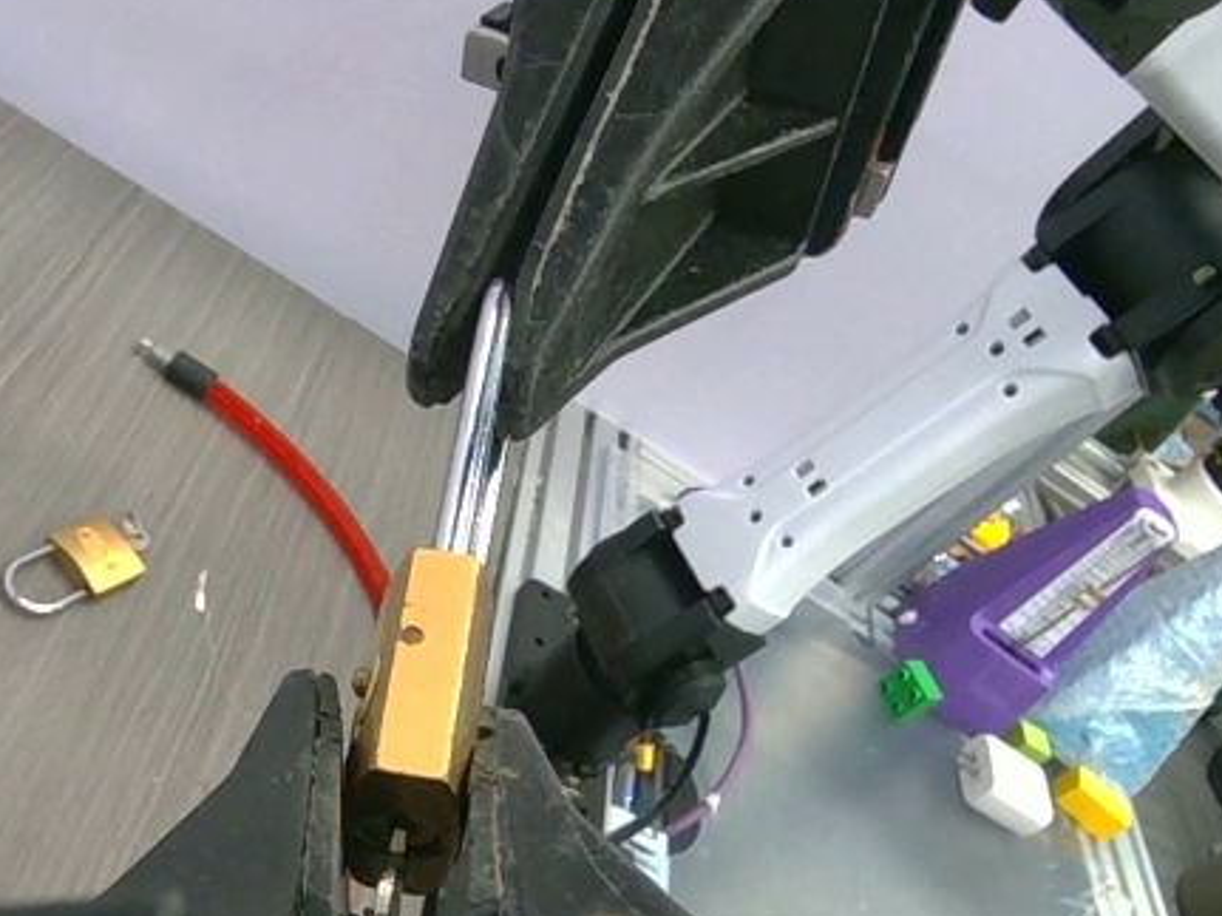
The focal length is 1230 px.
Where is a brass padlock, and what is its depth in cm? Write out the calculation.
Pixel: (100, 543)
Edge pixels: (5, 590), (149, 539)
Apparent span = √((149 - 5)² + (590 - 539)²) = 153 px
Real span ≈ 7.1 cm
Depth = focal length × real span / apparent span = 1230 × 7.1 / 153 = 57.1 cm
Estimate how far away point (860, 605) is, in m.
0.939
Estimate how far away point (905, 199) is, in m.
0.769
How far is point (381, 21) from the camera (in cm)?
73.7
